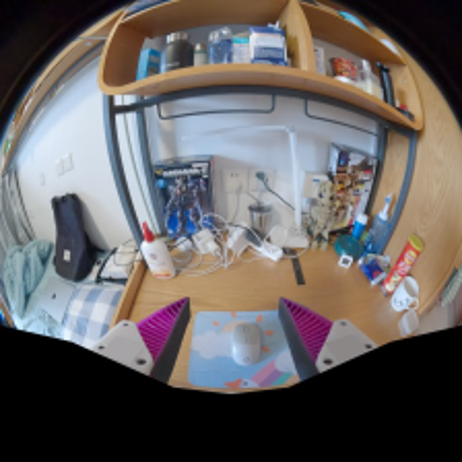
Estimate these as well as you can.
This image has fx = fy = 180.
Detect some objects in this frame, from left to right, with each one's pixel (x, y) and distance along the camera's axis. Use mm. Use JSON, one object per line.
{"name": "white bottle with red nozzle", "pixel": [155, 252], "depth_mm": 467}
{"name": "robot model box", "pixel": [184, 184], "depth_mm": 548}
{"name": "blue mouse pad", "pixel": [211, 366], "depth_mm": 321}
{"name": "white cable", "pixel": [221, 262], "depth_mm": 590}
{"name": "white computer mouse", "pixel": [244, 337], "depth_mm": 347}
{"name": "blue snack packet", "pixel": [370, 269], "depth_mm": 480}

